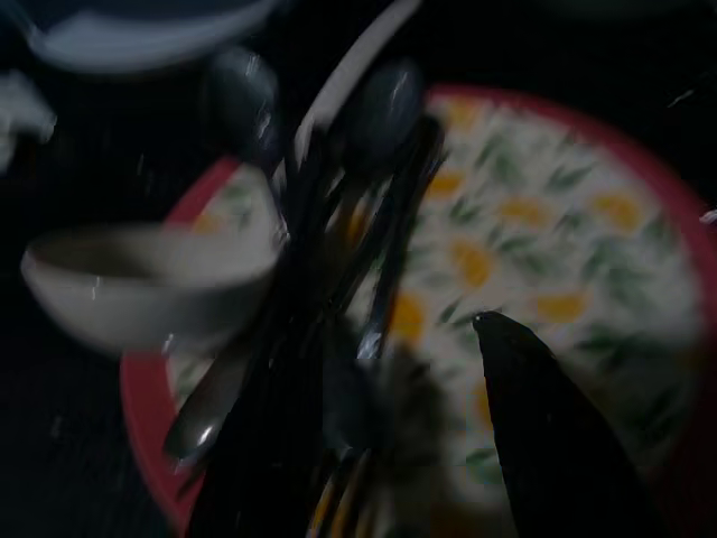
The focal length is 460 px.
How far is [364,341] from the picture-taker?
15.8cm

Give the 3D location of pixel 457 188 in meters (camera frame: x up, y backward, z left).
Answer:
(0.035, -0.202, -0.043)

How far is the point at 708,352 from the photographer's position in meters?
0.14

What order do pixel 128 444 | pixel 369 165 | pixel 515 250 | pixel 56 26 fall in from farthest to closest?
pixel 56 26 > pixel 369 165 > pixel 515 250 > pixel 128 444

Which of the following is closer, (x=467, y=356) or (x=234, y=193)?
(x=467, y=356)

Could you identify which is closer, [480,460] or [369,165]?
[480,460]

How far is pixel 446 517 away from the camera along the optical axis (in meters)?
0.12

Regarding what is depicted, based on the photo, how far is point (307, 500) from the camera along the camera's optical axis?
0.235 feet

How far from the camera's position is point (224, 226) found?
7.97 inches

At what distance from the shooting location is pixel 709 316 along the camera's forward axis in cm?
14.6

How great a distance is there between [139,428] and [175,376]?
20mm

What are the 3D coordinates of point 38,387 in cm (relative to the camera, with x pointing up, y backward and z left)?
(-4.8, -17.1, 12.7)

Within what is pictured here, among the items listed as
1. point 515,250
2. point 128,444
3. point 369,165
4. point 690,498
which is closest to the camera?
point 690,498

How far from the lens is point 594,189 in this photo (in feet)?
0.62

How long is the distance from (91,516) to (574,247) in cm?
19.8

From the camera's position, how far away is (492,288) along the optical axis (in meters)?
0.17

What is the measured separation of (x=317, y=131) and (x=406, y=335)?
101mm

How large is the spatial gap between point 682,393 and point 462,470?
7.2 centimetres

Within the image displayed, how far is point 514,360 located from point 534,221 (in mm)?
116

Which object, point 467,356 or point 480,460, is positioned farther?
point 467,356

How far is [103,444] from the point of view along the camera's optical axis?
155 millimetres

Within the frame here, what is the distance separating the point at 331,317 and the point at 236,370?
0.138 feet

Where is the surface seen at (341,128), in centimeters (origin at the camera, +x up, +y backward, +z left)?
(6.4, -21.0, 1.0)
